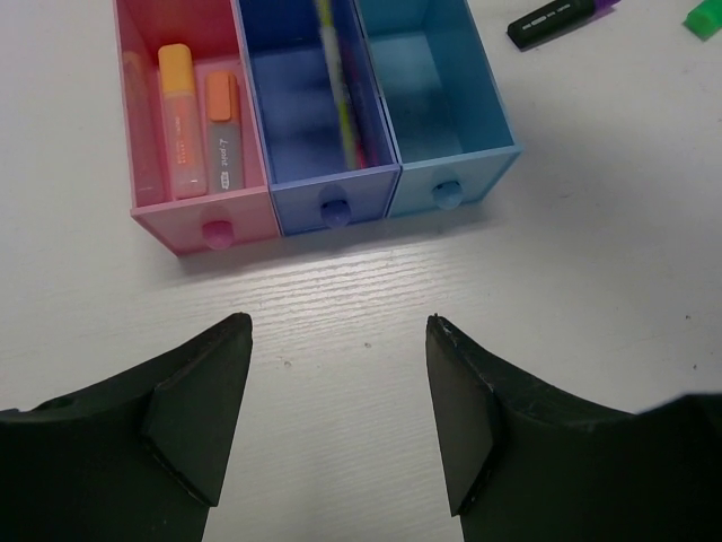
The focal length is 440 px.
- the pink-red bin at x=144, y=209 from gripper fingertips: 14 centimeters
